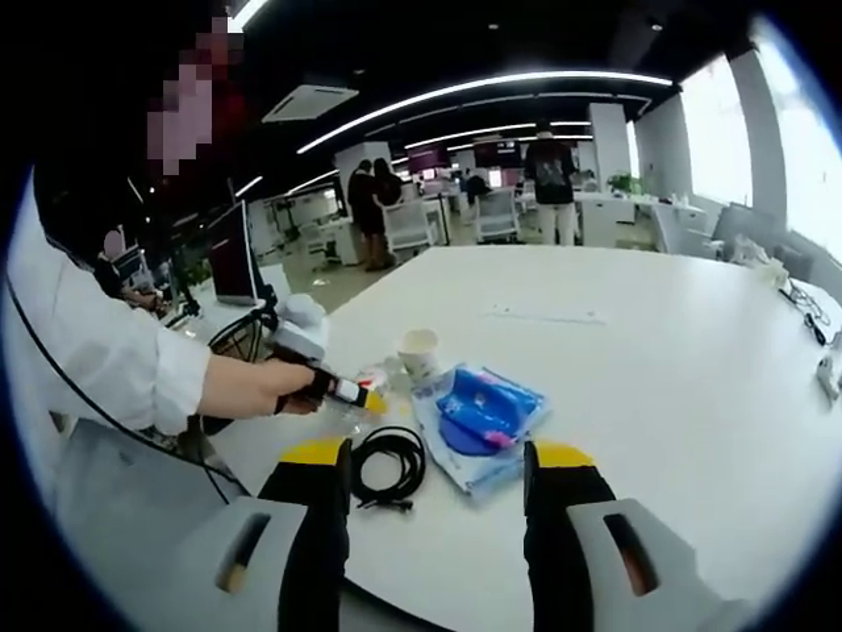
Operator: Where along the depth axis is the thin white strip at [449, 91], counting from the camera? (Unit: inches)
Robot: around 125.4 in
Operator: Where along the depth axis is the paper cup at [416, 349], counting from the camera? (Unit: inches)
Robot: around 17.8 in
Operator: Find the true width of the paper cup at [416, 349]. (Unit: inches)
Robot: around 2.1 in
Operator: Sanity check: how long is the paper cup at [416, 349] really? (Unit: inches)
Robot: around 3.4 in
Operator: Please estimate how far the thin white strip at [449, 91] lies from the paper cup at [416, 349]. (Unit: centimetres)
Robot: around 451.2 cm
